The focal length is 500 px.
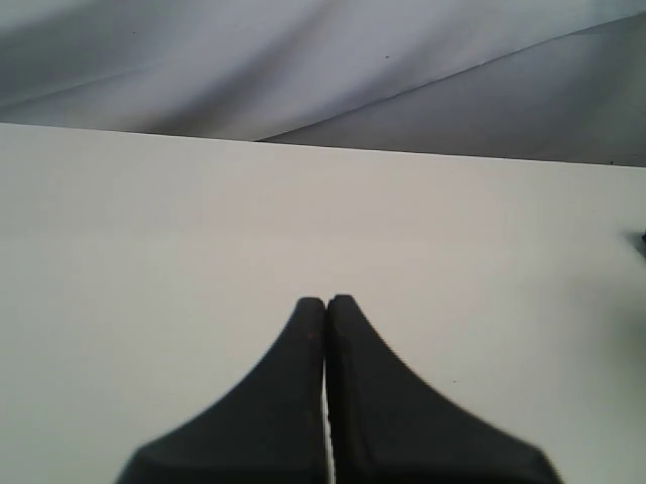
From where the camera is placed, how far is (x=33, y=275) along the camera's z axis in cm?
41.2

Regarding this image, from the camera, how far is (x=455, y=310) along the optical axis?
1.386 ft

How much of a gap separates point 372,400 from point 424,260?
41.9 cm

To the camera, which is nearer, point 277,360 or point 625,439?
point 277,360

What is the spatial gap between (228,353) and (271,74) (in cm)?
65.9

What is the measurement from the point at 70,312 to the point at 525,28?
851 millimetres

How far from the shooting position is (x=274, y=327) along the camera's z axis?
38.7 centimetres

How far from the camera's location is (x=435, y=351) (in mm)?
380

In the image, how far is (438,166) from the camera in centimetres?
66.6

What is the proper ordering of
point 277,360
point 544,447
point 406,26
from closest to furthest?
point 277,360 < point 544,447 < point 406,26

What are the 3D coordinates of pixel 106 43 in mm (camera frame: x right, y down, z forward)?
(-376, -308, 878)

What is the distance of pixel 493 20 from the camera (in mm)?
876

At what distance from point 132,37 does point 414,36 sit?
0.49 m

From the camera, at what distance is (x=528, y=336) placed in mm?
403

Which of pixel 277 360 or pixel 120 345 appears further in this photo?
pixel 120 345

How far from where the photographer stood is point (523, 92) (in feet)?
3.11

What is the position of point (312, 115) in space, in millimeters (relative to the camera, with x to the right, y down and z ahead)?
(-17, -201, 956)

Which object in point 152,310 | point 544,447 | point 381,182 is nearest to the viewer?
point 544,447

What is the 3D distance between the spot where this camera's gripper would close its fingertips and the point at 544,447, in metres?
0.27

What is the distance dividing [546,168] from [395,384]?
27.08 inches

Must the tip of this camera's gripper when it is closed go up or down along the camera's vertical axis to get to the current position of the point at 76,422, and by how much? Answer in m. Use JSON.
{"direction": "down", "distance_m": 0.092}

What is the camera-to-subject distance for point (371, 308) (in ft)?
1.36

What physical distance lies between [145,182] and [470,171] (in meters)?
0.41

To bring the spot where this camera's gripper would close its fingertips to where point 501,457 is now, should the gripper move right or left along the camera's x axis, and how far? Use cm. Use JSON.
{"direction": "right", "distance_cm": 1.8}

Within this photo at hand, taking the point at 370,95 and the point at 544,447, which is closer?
the point at 544,447

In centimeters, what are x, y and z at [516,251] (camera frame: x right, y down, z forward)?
(19.8, 3.2, 50.7)

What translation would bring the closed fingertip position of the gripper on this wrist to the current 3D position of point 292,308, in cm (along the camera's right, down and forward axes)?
(-2.5, 4.1, 28.7)
